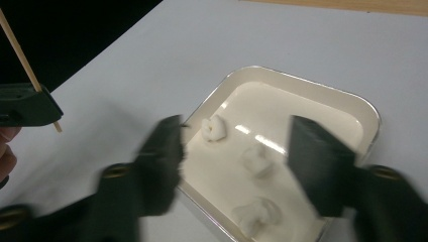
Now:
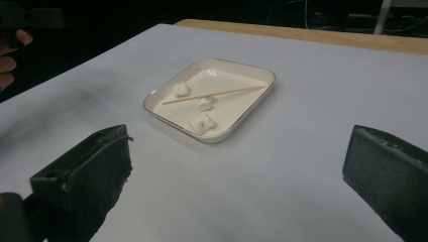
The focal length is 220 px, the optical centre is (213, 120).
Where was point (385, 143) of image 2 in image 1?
on the gripper
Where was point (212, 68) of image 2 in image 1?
[256, 80]
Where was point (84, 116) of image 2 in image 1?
[87, 164]
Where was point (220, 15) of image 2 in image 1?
out of view
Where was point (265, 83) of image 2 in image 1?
[356, 119]
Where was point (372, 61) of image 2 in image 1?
out of view
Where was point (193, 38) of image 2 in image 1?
[219, 18]
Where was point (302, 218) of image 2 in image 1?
out of view
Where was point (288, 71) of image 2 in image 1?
[393, 88]
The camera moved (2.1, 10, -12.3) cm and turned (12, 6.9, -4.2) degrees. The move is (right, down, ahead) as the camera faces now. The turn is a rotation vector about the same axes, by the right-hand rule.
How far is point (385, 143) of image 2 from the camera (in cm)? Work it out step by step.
Same point in image 1: it moves with the camera, so can't triangulate
Depth ~ 6.9 cm
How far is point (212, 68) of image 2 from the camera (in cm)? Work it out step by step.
Same point in image 1: (256, 80)
Lens distortion: small
With the camera's turn undone = (256, 80) rotated by (-12, -6.9, 4.2) degrees = (230, 129)
Disparity in y = 129 - 68 = 61 px
Pixels from centre = 129 - 120 = 9 px
Depth = (focal length * move down - pixels from centre * move ahead) / disparity = (220 * 10 - 9 * (-12.3)) / 61 = (2200 - (-110.7)) / 61 = 2310.7 / 61 = 37.9 cm
